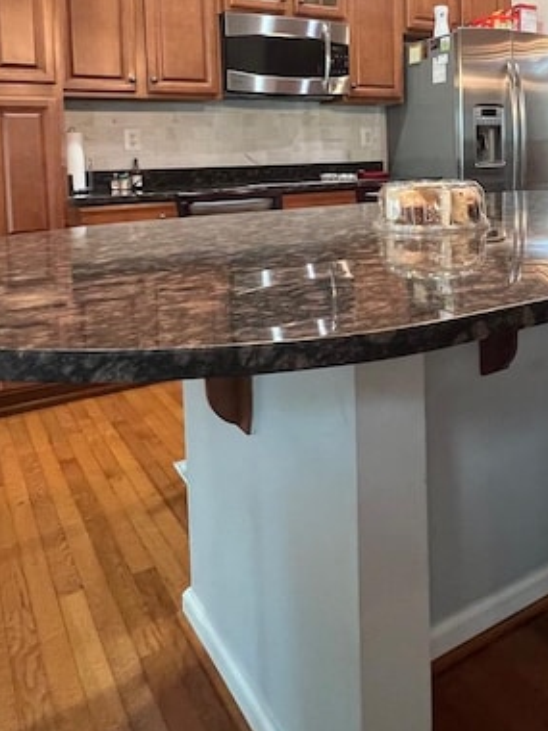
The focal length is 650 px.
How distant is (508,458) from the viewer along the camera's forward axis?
4.76 feet

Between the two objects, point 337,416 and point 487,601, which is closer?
point 337,416

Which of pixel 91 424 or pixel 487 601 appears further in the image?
pixel 91 424

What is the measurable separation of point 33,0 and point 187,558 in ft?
7.73

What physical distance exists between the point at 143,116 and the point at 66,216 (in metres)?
0.87

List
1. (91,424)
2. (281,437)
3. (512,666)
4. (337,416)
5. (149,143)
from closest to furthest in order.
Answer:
(337,416) → (281,437) → (512,666) → (91,424) → (149,143)

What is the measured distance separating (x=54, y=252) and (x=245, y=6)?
276 centimetres

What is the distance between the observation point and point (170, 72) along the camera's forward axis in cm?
327

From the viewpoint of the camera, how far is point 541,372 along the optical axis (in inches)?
56.0

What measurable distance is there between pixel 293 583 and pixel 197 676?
0.57m

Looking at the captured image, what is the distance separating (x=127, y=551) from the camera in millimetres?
2067

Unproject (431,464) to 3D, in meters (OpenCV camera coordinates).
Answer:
(0.32, 0.18, 1.35)

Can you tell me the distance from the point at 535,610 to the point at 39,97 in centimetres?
270

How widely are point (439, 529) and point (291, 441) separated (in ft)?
1.78

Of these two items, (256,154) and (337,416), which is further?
(256,154)

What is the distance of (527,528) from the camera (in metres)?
1.56

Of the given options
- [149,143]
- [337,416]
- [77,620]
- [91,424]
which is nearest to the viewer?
[337,416]

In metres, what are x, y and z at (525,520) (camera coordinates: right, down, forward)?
(0.58, 0.33, 1.55)

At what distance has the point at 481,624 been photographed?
156 centimetres

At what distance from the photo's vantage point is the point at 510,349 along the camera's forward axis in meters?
0.98

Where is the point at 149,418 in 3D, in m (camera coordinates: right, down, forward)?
(-0.49, 0.17, 2.97)

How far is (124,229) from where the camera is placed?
142 centimetres

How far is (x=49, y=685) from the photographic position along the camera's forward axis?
1650mm
